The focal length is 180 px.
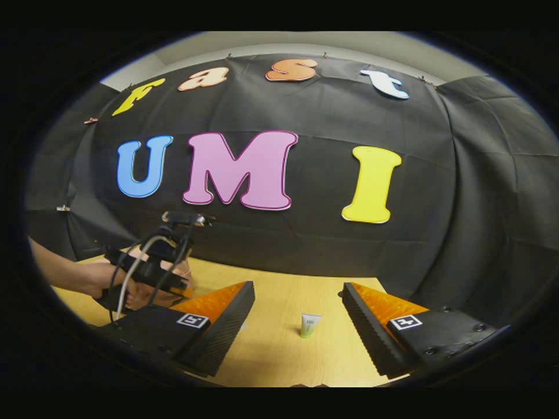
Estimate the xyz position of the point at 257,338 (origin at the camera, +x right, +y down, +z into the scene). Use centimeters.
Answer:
(-6.0, 31.7, 28.0)

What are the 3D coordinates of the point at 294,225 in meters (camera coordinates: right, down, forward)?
(0.046, 0.056, 0.549)

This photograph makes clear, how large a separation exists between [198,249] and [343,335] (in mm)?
602

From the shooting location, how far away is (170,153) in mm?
528

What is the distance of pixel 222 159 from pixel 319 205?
345mm

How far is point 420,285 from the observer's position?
53.6 cm

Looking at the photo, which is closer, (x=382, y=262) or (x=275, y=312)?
(x=275, y=312)

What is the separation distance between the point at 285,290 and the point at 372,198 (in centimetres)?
43.5

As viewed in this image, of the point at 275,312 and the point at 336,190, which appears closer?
the point at 275,312

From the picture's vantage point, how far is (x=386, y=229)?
51.5 cm

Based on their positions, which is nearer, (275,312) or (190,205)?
(275,312)

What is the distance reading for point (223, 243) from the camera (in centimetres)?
60.1

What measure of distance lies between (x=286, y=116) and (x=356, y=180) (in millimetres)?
311

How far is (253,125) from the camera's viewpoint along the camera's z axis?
0.480 meters

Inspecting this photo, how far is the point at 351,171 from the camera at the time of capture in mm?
486

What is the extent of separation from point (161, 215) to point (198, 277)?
0.328 m

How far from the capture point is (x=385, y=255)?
0.538 metres

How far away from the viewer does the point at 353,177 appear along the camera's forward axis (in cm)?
49.0

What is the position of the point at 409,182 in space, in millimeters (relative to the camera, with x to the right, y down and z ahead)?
(429, -116, 464)

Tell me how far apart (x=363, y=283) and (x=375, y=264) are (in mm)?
94

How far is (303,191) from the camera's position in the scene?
1.698 ft
